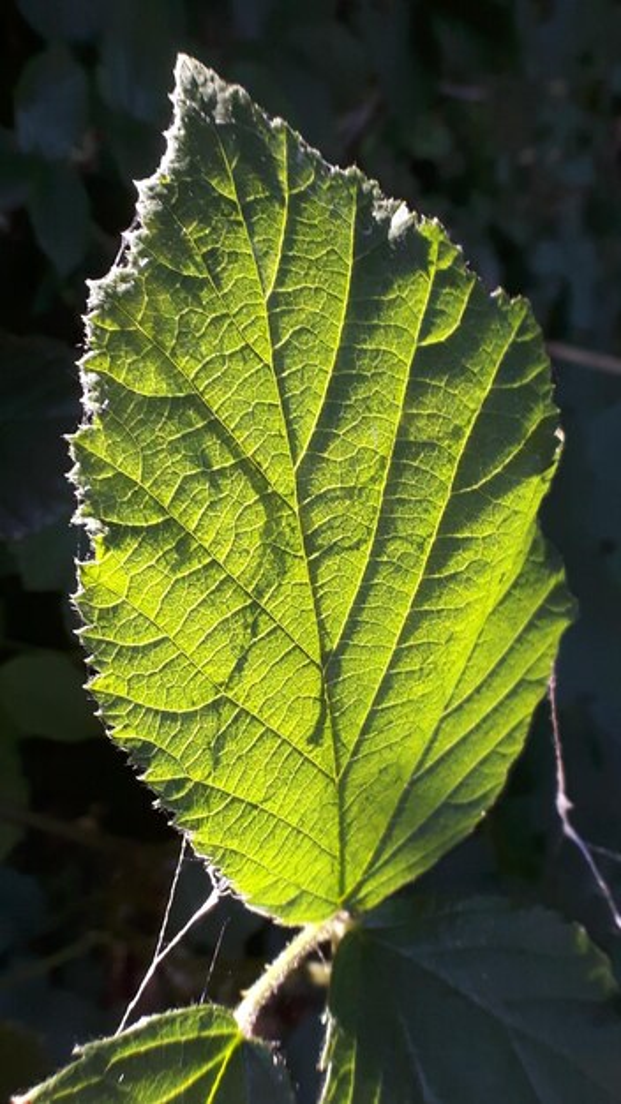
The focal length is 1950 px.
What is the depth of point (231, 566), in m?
0.18
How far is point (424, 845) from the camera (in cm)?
21.1
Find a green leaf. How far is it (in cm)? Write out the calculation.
Pixel: (309, 517)
Endpoints: (246, 94), (359, 905)
Apparent size = √((359 - 246)² + (905 - 94)²) = 819 px
Real size ≈ 7.7 cm
Distance from the camera = focal length · real size / apparent size = 1950 · 7.7 / 819 = 18.3 cm
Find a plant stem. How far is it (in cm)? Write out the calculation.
Pixel: (286, 967)
Endpoints: (237, 1021), (341, 912)
Apparent size = √((341 - 237)² + (1021 - 912)²) = 151 px
Real size ≈ 1.6 cm
Distance from the camera = focal length · real size / apparent size = 1950 · 1.6 / 151 = 20.7 cm
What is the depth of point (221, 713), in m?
0.18
